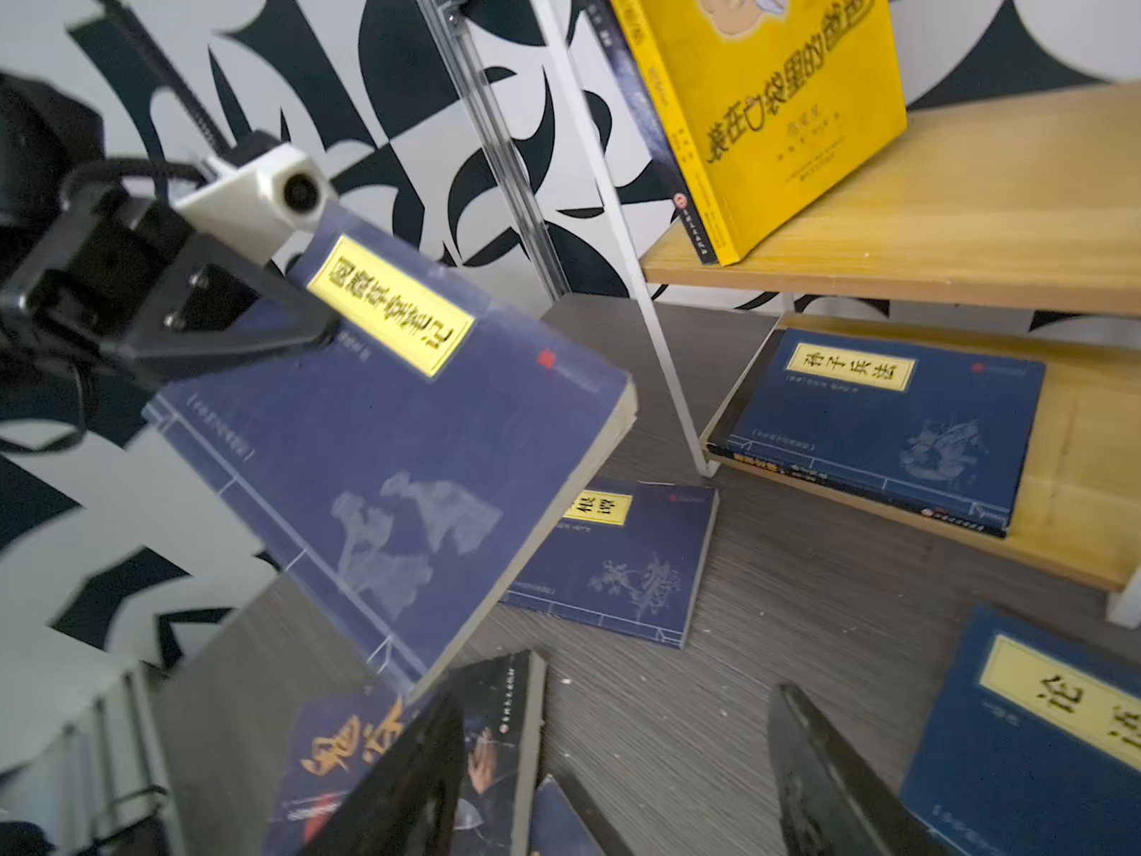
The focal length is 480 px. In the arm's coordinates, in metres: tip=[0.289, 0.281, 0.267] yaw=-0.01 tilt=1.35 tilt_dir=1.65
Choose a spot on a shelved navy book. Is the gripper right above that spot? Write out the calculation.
Shelved navy book: pixel (402, 453)
Where the gripper would land: below the image
Error right in the image ≈ -0.088 m
Error up in the image ≈ 0.101 m
Image right, in the arm's axes = (cos(yaw), sin(yaw)) = (cos(-0.01), sin(-0.01)) = (1.000, -0.010)
Image up, in the arm's axes = (-sin(yaw), cos(yaw)) = (0.010, 1.000)
Move = error right × image right + error up × image up = -0.088 × (1.000, -0.010) + 0.101 × (0.010, 1.000) = (-0.087, 0.102) m
Target = tip + move = (0.289, 0.281) + (-0.087, 0.102) = (0.202, 0.383) m
Distance to move = √((-0.087)² + 0.102²) = 0.134 m
Lined up (within 0.02 m)? 0.134 ≥ 0.02, so no
